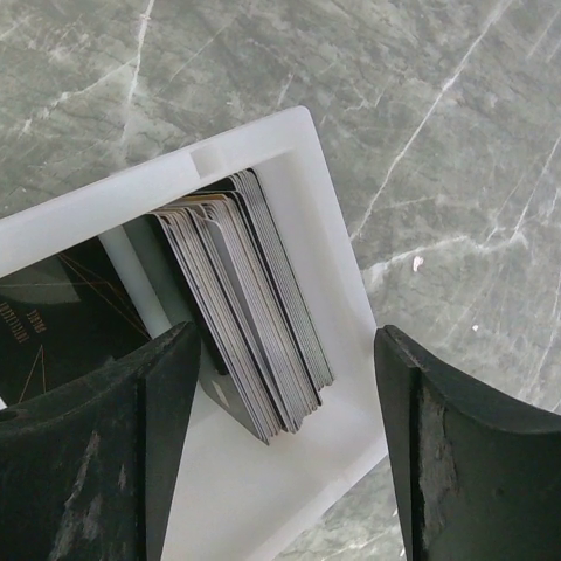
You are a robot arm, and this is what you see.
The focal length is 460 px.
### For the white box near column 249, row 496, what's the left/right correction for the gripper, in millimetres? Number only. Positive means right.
-14

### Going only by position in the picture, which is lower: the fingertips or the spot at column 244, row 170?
the fingertips

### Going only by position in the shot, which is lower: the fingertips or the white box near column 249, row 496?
the white box near column 249, row 496

